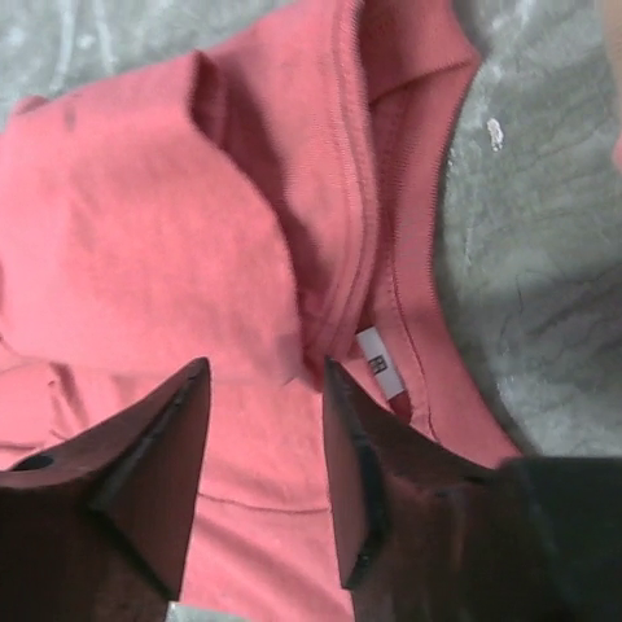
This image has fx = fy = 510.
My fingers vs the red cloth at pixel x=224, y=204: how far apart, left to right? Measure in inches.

left by 0.6 in

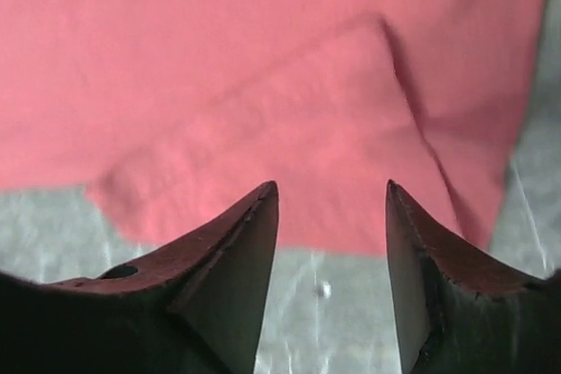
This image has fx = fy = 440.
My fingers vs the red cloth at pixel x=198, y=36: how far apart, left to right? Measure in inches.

left by 2.5 in

